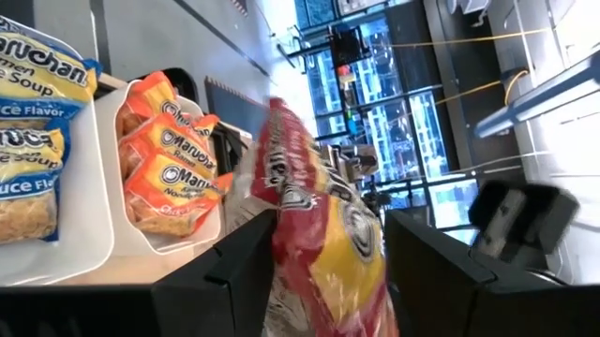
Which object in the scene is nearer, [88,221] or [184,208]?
[88,221]

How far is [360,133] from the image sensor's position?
14.079ft

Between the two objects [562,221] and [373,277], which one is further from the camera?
[562,221]

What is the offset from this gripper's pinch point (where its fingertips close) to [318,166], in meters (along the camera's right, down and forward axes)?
(-0.004, -0.021, 0.007)

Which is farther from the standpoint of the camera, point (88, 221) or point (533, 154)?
point (533, 154)

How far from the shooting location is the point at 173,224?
0.380 meters

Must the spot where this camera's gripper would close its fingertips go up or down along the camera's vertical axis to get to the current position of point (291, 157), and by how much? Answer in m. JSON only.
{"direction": "up", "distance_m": 0.025}

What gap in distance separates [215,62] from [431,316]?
2733 millimetres

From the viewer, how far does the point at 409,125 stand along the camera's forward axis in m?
4.144

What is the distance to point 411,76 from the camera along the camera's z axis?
4.158 m

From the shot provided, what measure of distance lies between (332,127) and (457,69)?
1843 mm

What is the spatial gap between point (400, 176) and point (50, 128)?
13.743 ft

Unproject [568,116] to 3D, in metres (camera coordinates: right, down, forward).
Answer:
(2.669, -0.563, 3.018)

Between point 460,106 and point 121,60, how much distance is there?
389.7 cm

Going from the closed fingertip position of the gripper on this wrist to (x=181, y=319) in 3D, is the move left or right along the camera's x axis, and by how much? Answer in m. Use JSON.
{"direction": "left", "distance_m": 0.026}

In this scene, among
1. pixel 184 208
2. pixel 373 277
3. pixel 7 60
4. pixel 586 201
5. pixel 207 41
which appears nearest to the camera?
pixel 373 277

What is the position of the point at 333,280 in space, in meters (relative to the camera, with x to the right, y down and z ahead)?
(0.009, 0.032, 0.091)

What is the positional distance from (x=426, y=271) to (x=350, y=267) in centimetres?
2.4

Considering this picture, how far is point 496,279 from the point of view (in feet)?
0.195

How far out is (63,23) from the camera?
126.3 cm

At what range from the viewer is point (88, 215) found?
0.268 meters

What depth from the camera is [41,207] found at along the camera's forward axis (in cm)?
24.2

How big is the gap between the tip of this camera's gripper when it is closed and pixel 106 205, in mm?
241

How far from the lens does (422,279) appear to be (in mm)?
79

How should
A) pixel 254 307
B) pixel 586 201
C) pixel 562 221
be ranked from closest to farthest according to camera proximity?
pixel 254 307, pixel 562 221, pixel 586 201

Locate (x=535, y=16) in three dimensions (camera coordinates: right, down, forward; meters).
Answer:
(2.476, -1.664, 3.196)
